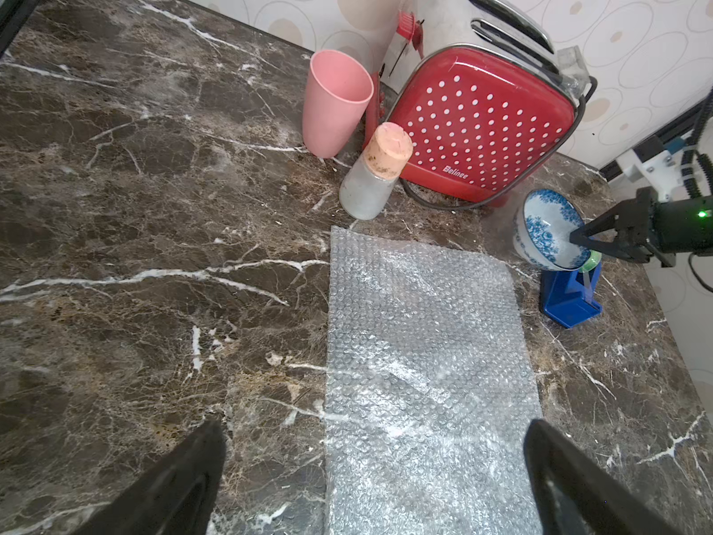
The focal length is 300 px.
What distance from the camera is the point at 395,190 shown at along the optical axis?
0.462m

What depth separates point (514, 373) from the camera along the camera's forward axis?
407 mm

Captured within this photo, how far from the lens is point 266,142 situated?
40.8 cm

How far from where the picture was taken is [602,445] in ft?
1.376

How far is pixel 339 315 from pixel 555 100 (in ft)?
1.177

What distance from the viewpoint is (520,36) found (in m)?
0.364

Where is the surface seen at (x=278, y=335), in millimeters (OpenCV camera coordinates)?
(-81, 67, 321)

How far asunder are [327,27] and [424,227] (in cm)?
36.4

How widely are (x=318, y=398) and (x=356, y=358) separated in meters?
0.057

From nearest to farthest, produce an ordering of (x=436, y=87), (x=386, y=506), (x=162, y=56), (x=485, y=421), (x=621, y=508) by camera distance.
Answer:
(x=621, y=508)
(x=386, y=506)
(x=436, y=87)
(x=485, y=421)
(x=162, y=56)

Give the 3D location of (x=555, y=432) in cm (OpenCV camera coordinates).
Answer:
(5.7, 4.4, 8.2)

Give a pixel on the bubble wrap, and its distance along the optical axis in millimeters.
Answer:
[421, 370], 361 millimeters

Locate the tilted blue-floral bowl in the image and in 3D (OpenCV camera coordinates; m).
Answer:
(546, 230), at (0.288, -0.053, 0.437)

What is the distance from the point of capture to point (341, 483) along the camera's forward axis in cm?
29.0

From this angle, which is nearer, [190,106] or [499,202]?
[190,106]

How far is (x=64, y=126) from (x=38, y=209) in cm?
9.4

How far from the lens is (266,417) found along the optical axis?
0.290m

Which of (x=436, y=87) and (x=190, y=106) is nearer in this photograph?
(x=436, y=87)

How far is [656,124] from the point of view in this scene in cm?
67.5

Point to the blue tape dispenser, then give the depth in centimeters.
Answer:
[568,300], 44.0 centimeters
